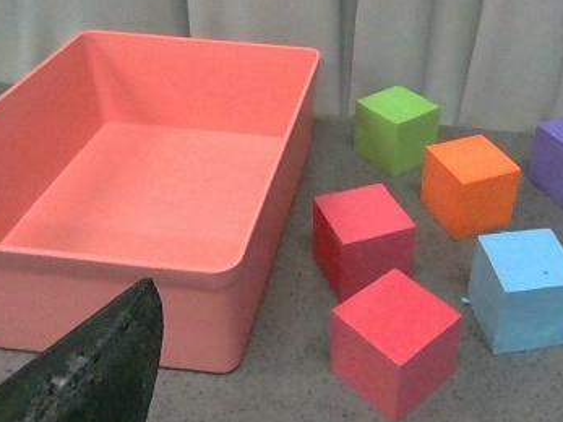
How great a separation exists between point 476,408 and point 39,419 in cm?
38.2

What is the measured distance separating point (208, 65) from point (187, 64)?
0.022m

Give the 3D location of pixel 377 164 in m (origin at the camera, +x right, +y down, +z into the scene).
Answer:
(0.097, -0.047, 0.644)

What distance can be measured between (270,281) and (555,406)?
22.6cm

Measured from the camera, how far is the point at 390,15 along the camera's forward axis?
0.647 m

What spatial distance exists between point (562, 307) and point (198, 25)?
490 millimetres

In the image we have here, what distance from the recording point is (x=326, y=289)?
502 millimetres

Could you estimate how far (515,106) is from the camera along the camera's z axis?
0.676 m

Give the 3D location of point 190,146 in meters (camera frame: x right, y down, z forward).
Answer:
(-0.091, -0.066, 0.676)

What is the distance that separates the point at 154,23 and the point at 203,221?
27.7cm

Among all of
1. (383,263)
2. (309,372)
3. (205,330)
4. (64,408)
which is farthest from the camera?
(383,263)

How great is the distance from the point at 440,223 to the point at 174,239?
0.229m

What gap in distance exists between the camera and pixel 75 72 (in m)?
0.651

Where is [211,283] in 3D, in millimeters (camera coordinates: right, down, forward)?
(-38, 40, 374)

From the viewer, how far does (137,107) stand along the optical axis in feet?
2.309

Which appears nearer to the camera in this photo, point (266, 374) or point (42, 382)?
point (42, 382)

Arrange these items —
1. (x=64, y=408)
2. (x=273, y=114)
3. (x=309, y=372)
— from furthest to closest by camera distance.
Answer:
(x=273, y=114) > (x=309, y=372) > (x=64, y=408)

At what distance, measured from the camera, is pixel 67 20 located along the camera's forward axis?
76.1cm

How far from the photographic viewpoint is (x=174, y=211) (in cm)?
58.7

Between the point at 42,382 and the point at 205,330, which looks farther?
the point at 205,330

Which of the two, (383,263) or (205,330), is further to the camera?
(383,263)

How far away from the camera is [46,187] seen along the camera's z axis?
2.012 feet

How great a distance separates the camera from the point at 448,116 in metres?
0.715
